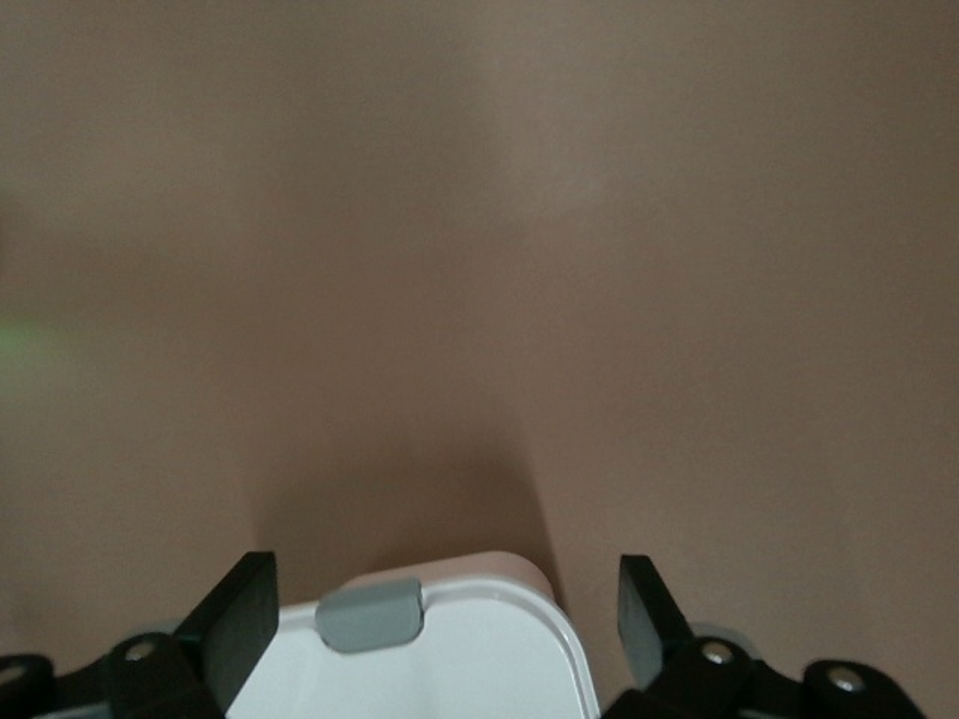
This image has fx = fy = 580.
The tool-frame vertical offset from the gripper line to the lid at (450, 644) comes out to 11 cm down.
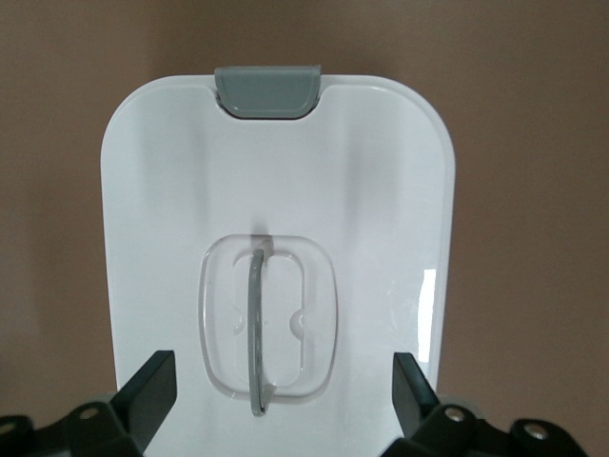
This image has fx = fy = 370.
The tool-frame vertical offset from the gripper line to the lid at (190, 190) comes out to 8 cm up.
